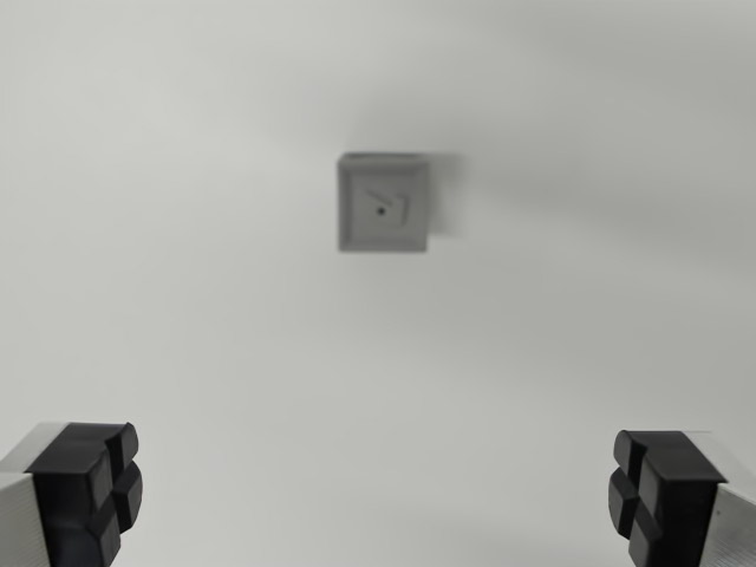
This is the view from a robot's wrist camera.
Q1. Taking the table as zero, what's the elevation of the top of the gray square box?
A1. 0.056 meters

